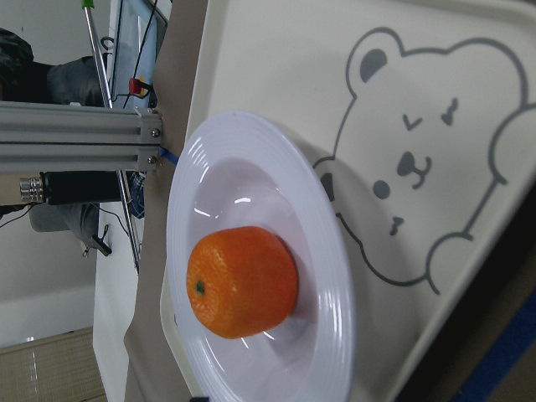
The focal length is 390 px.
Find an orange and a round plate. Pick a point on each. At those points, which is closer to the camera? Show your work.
Orange: pixel (243, 274), depth ≈ 22.4 cm
Round plate: pixel (240, 176), depth ≈ 26.5 cm
Depths: 22.4 < 26.5
Closer: orange
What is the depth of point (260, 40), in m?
0.270
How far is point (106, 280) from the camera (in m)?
1.195
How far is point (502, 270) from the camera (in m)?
0.150
